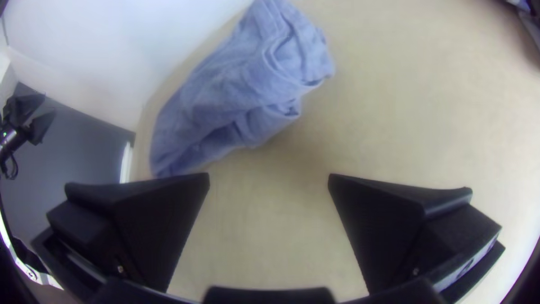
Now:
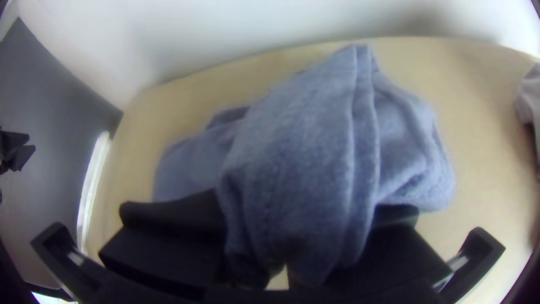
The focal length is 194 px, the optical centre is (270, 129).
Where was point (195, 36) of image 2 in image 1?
[176, 35]
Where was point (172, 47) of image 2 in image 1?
[161, 52]
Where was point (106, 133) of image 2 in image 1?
[128, 144]
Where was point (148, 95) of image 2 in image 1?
[152, 96]
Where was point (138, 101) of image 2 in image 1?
[146, 105]
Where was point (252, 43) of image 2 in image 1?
[221, 24]
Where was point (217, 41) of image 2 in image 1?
[195, 33]
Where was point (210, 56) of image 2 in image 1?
[193, 48]
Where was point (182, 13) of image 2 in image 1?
[160, 21]
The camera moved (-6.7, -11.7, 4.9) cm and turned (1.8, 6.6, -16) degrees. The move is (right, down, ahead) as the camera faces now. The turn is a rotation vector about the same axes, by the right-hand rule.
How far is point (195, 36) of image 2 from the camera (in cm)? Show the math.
Match in image 1: (176, 35)
Lens distortion: too large to triangulate
Estimated depth ≈ 44.3 cm
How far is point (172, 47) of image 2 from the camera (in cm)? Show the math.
Match in image 1: (161, 52)
Lens distortion: too large to triangulate
Estimated depth ≈ 48.8 cm
